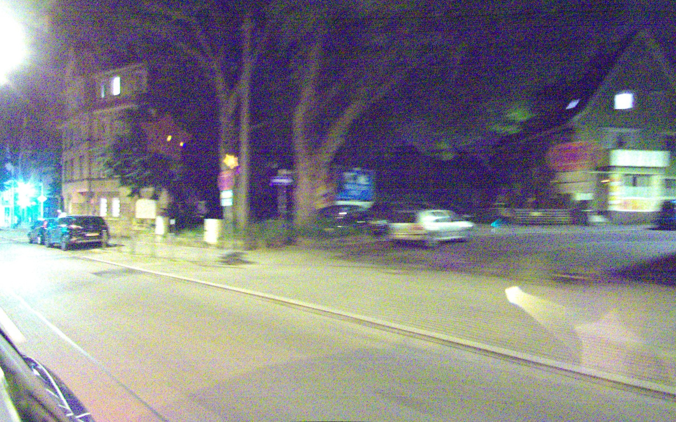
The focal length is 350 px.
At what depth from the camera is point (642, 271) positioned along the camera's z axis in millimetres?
7840

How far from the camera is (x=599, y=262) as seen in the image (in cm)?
905

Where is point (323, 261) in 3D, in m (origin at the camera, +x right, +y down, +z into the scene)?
(-0.28, 1.55, 10.79)

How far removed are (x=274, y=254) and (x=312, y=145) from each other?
5.07 metres

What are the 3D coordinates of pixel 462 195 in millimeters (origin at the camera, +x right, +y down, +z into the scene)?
(11697, -1244, 31628)

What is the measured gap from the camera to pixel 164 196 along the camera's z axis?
25.1 m

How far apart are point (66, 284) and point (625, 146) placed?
31168mm

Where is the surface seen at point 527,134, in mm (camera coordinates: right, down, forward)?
(16309, -6159, 29378)

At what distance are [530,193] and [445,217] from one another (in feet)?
64.7

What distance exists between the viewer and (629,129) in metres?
23.7

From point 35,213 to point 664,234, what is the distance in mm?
57152

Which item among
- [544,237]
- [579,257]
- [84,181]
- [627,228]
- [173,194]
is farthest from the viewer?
[84,181]

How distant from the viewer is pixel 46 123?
3943 cm

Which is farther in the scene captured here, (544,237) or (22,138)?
(22,138)

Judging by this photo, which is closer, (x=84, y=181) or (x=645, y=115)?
(x=645, y=115)

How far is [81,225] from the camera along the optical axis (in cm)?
1674

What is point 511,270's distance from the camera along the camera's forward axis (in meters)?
8.70

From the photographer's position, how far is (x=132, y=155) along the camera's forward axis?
20419 millimetres

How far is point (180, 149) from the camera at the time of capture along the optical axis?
60.9ft

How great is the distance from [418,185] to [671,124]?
17.9 m

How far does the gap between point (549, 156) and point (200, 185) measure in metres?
25.6

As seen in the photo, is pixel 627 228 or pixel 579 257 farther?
pixel 627 228

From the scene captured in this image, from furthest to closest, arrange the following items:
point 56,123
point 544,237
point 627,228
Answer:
point 56,123 → point 627,228 → point 544,237
